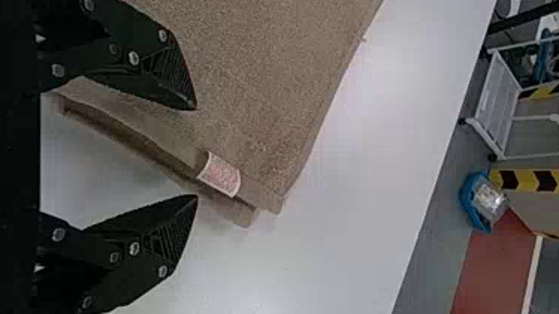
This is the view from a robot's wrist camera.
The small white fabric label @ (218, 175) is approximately sixteen millimetres in width.
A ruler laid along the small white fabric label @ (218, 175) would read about twenty-four millimetres.
